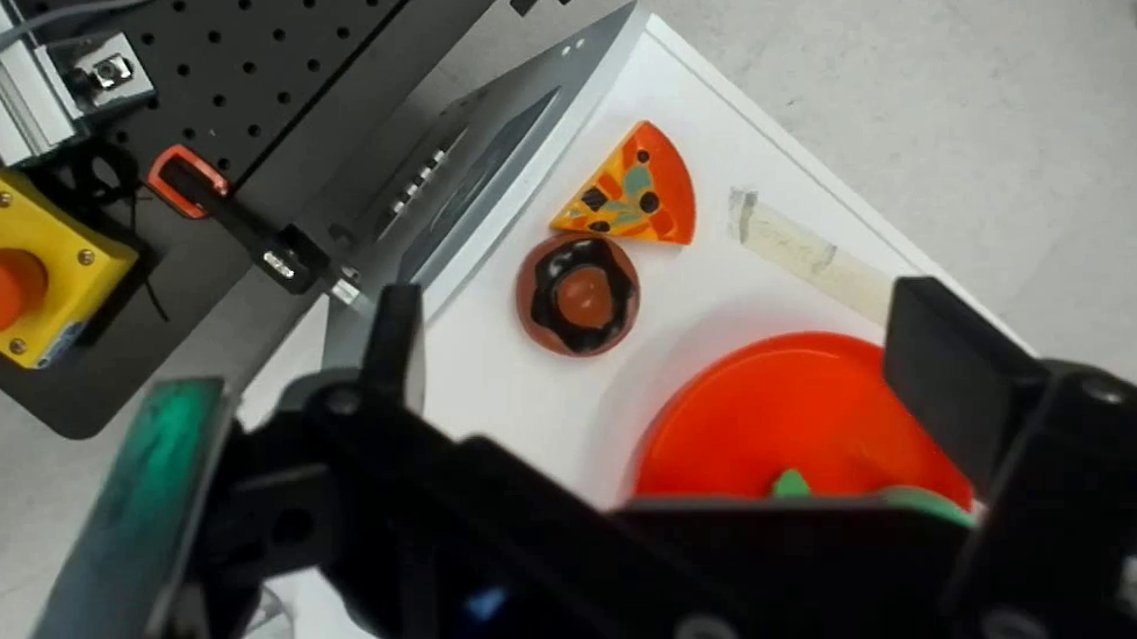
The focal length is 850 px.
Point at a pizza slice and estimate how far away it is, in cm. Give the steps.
Location: (632, 201)
Opposite edges: (621, 237), (635, 125)
Apparent span = sqrt((635 - 621)**2 + (237 - 125)**2) = 113 px
Physical span ~ 5.4 cm
Distance = focal length * physical span / apparent span = 850 * 5.4 / 113 = 40.6 cm
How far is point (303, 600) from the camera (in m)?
0.782
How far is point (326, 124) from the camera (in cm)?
49.9
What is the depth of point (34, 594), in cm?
115.3
